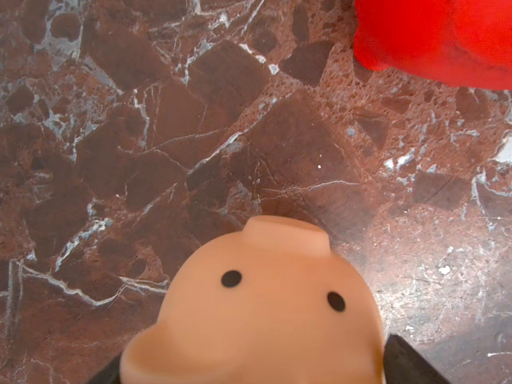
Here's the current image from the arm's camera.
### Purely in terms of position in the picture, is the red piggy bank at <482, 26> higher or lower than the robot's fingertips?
higher

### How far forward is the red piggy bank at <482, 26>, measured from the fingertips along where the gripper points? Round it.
4 cm

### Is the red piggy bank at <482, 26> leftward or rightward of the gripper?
right

